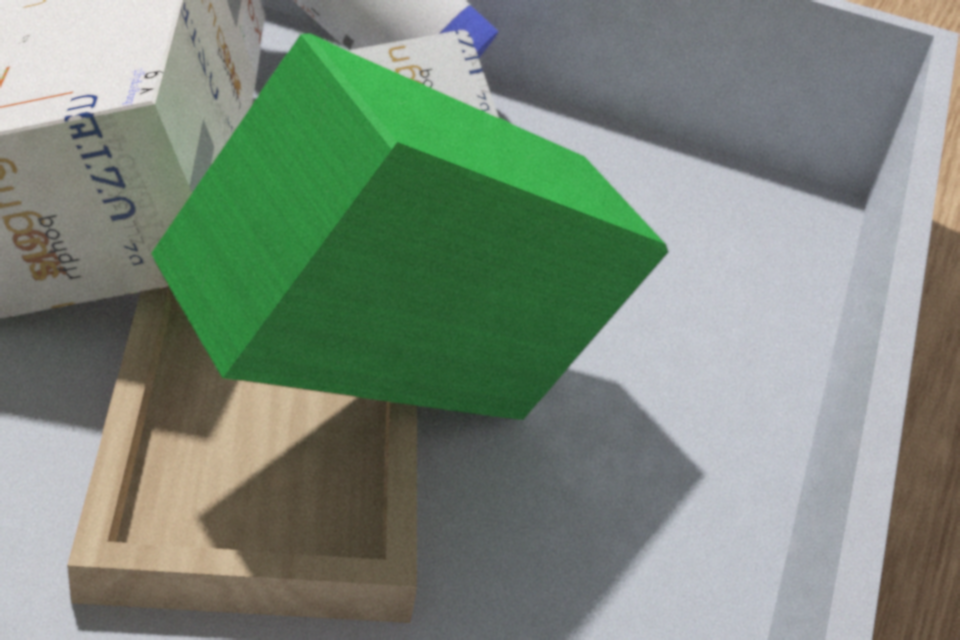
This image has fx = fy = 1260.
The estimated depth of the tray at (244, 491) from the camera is 337mm.
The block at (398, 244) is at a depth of 289mm.
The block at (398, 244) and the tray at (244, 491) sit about 91mm from each other.
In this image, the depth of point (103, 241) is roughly 354mm.
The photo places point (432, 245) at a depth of 296mm.
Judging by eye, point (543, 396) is 375mm from the camera.
